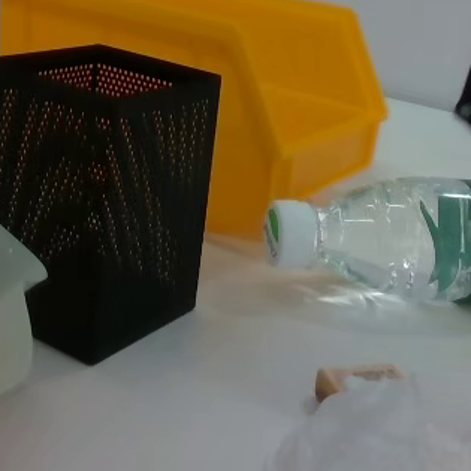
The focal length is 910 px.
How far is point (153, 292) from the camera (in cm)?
38.6
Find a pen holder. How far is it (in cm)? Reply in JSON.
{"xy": [97, 135], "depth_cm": 34.0}
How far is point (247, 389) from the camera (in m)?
0.360
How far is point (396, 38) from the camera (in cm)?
91.2
